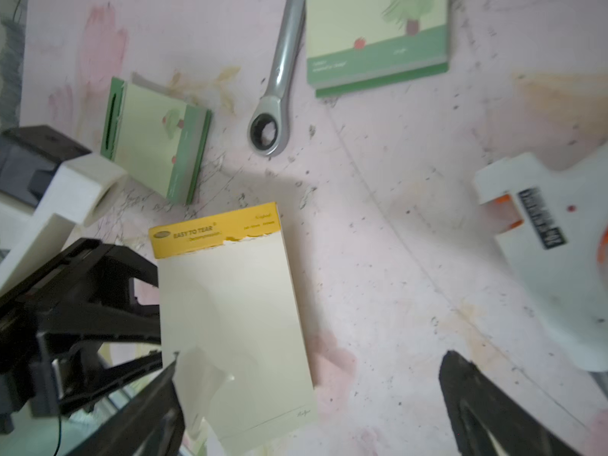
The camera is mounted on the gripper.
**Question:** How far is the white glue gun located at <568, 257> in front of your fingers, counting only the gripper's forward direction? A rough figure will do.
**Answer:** 0.04 m or so.

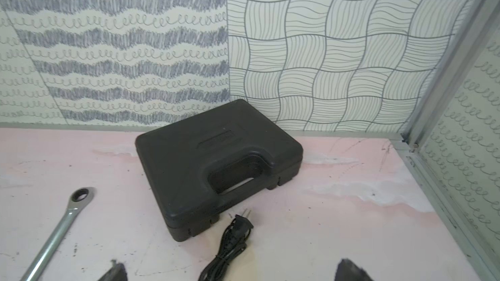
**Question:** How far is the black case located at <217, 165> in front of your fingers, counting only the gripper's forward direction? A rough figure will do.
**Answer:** 0.23 m or so.

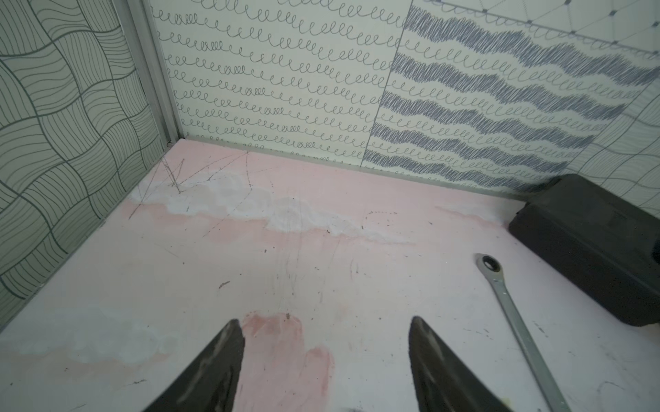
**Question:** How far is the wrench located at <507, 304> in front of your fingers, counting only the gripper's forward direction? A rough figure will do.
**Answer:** 0.15 m or so.

